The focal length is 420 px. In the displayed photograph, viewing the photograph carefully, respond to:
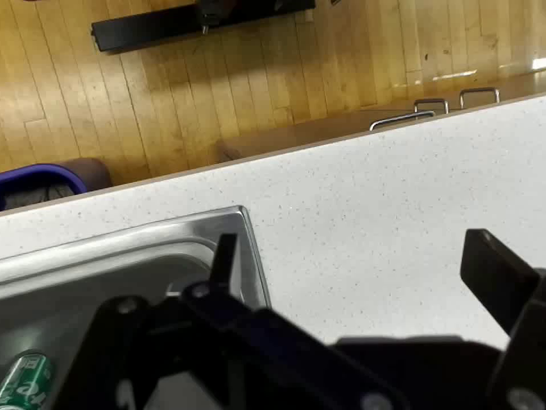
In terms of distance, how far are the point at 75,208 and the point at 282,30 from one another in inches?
40.85

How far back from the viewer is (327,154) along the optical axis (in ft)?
1.483

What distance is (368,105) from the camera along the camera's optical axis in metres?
1.381

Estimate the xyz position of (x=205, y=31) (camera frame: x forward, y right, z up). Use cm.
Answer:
(116.1, -19.1, 48.8)

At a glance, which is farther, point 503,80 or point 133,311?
point 503,80

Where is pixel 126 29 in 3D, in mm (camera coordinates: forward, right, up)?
(1100, -390, 467)

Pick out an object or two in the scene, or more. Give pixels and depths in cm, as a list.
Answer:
- sink [75,254]: 41.0 cm
- floor [246,85]: 127.5 cm

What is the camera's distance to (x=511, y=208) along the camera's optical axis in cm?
52.0

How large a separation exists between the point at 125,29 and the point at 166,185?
86.2 cm

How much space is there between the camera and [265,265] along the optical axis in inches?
18.20

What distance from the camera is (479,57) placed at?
1436 mm

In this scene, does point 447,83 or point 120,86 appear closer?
point 120,86

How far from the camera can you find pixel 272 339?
88mm

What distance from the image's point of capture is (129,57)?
3.890ft

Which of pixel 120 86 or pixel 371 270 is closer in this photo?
pixel 371 270

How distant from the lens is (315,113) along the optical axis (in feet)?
4.411

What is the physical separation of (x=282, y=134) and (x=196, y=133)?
0.269 metres

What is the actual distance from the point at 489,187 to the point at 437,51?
105.8cm
